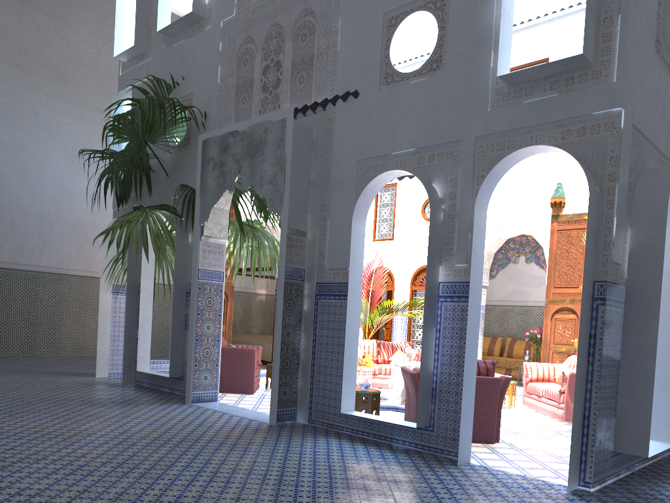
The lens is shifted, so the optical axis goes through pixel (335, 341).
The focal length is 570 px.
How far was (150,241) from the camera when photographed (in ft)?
20.0

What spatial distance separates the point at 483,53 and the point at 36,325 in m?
7.87

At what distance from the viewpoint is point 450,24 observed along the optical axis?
3652 mm

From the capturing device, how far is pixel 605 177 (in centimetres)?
300

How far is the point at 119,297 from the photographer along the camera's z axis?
6943 millimetres

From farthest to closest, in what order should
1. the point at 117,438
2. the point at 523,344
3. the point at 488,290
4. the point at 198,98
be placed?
the point at 488,290 > the point at 523,344 > the point at 198,98 > the point at 117,438

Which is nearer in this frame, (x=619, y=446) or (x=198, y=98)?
(x=619, y=446)

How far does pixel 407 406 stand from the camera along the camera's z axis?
16.1ft

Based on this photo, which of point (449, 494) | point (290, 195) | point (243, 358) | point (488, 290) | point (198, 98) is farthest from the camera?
point (488, 290)

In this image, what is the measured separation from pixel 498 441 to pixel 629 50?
2.78 metres

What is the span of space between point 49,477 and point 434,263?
2.47 m

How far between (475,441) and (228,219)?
290 centimetres

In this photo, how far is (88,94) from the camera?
9.23 m

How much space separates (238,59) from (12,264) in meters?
5.40

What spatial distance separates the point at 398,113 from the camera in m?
3.92

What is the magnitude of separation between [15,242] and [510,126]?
25.7 feet

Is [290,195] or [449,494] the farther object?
[290,195]

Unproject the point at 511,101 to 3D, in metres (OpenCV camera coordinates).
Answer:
(1.04, -1.41, 3.36)

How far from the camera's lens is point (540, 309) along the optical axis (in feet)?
34.0

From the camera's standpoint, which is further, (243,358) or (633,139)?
(243,358)

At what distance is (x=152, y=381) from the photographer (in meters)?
6.13

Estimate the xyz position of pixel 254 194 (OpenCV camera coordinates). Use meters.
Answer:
(-0.79, -1.45, 5.64)

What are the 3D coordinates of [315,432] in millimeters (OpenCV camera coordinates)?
(-145, 657, 4169)
